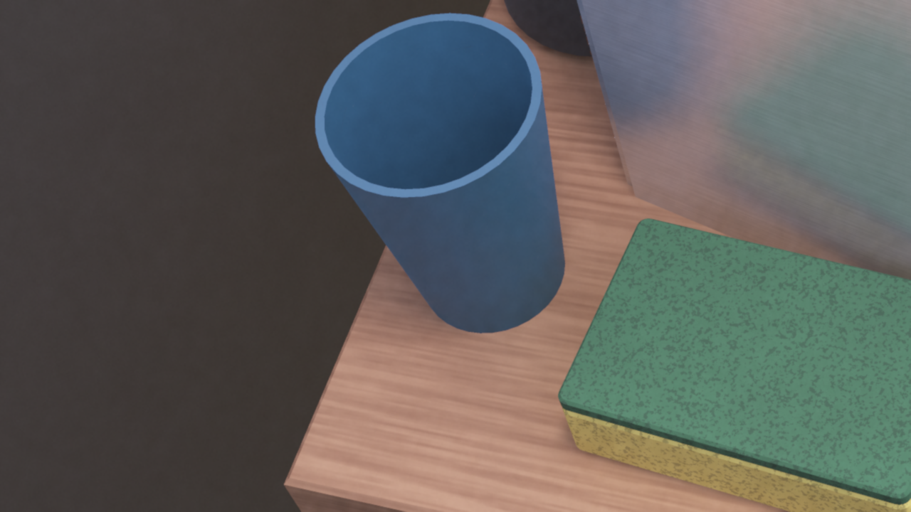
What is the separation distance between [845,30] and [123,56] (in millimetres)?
477

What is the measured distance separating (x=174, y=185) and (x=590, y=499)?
427 mm

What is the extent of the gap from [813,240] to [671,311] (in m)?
0.06

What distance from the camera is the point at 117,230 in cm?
95.0

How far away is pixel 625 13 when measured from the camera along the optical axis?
1.961ft

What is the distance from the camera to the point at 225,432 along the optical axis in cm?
108.6

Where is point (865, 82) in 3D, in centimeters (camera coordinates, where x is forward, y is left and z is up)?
(55.0, -11.5, 4.9)

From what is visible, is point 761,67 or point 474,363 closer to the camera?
point 761,67

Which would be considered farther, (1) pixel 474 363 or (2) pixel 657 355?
(1) pixel 474 363

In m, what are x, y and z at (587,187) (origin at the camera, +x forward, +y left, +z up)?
(0.697, -0.047, 0.024)

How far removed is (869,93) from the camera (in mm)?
554

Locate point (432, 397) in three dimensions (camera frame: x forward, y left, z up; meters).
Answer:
(0.663, 0.008, -0.048)

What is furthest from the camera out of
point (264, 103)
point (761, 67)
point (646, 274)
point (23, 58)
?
point (264, 103)

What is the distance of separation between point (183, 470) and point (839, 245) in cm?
51.0

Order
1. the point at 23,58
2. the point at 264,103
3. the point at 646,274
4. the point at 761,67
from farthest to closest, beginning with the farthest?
1. the point at 264,103
2. the point at 23,58
3. the point at 646,274
4. the point at 761,67

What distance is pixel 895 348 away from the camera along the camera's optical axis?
0.59m

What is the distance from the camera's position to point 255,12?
3.424 feet

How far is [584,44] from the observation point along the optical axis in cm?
71.8

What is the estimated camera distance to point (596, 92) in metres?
0.72

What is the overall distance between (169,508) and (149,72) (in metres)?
0.24

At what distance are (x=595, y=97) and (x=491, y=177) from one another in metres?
0.14

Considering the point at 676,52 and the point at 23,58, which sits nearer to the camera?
the point at 676,52

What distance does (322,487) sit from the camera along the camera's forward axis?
653mm
